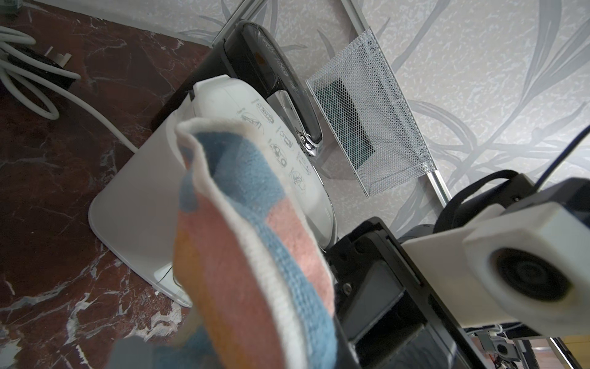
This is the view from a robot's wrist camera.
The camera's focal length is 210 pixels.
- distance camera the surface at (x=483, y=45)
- 48.3 centimeters.
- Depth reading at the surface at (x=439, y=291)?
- 12.3 centimeters.
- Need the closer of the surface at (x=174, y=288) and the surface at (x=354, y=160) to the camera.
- The surface at (x=174, y=288).
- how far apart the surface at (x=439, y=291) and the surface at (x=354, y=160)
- 47.7 centimeters.
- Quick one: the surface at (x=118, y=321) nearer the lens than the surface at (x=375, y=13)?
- Yes.
